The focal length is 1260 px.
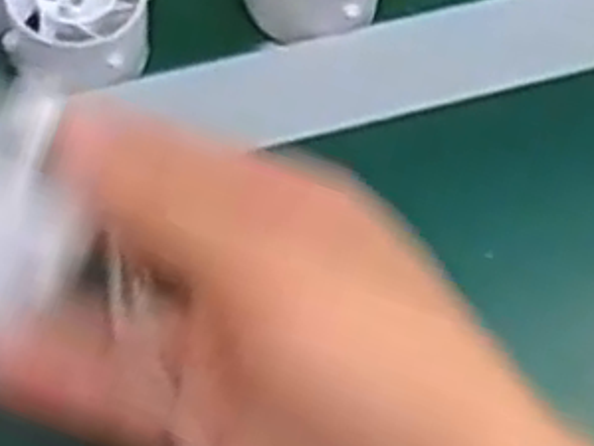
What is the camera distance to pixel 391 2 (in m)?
0.480

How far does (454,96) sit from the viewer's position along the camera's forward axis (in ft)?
1.484

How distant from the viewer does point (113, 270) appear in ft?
1.011

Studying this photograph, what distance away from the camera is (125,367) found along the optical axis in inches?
12.32

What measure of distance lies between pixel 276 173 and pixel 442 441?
0.078 meters

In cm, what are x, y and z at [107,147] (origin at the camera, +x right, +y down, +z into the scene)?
(-4.5, -1.8, 29.7)

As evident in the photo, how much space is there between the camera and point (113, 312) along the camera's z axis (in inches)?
12.19

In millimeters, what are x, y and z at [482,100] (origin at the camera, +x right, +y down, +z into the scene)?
(65, -44, 454)

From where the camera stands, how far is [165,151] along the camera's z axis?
0.994 ft

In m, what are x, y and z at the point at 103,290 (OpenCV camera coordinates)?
(-0.047, 0.017, 0.308)

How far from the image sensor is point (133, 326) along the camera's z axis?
0.312 meters

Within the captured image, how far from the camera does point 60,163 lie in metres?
0.290

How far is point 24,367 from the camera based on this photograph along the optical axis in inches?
11.82
